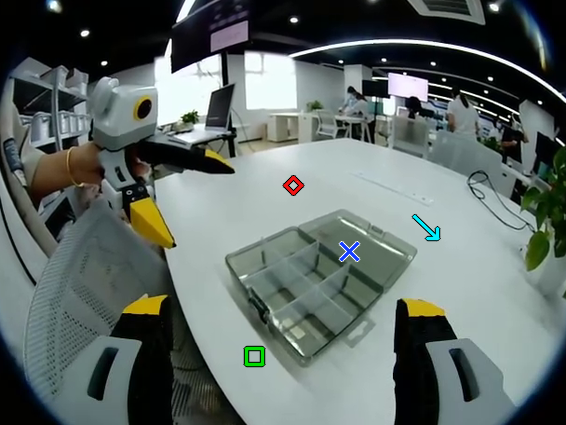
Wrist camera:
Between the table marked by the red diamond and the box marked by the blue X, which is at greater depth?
The table
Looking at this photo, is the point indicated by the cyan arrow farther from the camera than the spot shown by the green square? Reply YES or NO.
YES
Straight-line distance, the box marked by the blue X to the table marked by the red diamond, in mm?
312mm
